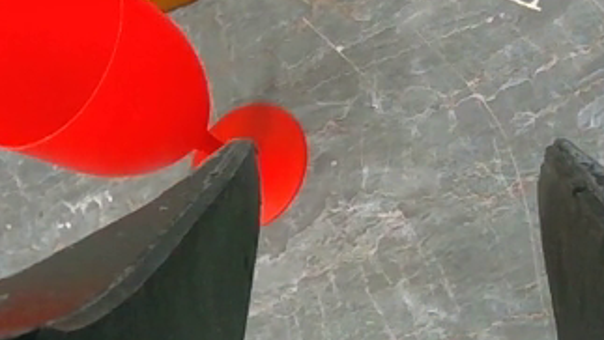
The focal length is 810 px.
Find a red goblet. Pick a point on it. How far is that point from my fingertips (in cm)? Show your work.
Where the fingertips would meet: at (398, 155), depth ≈ 15.0 cm
Red goblet: at (111, 122), depth ≈ 30.9 cm
Forward = object depth - fingertip depth = 30.9 - 15.0 = 15.9 cm
Right of the fingertips ≈ -11.2 cm
Down from the fingertips ≈ 0.5 cm
Total distance = √(forward² + right² + down²) = √(15.9² + (-11.2)² + 0.5²) = 19.5 cm
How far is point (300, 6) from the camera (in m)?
0.492
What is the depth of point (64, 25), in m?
0.357
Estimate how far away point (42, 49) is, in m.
0.353
